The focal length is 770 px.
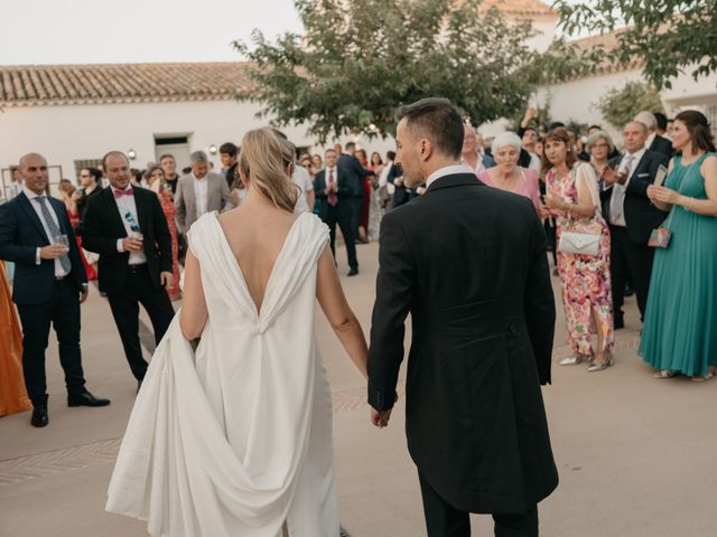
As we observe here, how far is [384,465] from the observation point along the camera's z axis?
472 cm

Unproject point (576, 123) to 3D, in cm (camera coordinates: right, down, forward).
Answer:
(817, -544, 2903)

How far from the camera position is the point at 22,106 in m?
25.4

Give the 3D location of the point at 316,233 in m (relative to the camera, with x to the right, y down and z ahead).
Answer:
(-0.18, -0.15, 3.28)

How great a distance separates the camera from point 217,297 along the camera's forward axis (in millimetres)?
3225

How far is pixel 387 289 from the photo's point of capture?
2699 millimetres

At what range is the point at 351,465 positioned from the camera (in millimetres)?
4770

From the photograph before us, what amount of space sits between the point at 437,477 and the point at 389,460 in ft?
6.70

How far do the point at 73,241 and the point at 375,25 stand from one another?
12258 millimetres

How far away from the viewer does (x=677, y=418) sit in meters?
5.20

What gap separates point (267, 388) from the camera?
3.24m

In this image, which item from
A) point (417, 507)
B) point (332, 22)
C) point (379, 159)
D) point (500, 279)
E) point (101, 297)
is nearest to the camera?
point (500, 279)

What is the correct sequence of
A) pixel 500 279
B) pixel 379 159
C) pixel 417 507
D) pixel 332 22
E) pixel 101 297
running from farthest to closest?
pixel 379 159 → pixel 332 22 → pixel 101 297 → pixel 417 507 → pixel 500 279

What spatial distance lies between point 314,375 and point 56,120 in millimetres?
25100

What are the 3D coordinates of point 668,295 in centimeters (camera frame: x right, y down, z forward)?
(240, 21, 599)

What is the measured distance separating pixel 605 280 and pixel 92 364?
16.9 feet

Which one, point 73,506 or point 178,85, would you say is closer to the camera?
point 73,506

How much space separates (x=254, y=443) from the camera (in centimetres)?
323

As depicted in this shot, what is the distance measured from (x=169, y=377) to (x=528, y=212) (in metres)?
1.71

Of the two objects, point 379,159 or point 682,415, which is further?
point 379,159

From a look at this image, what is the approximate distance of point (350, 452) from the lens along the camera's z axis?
499 cm

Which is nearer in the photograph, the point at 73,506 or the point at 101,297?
the point at 73,506

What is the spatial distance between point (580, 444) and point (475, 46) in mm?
14214
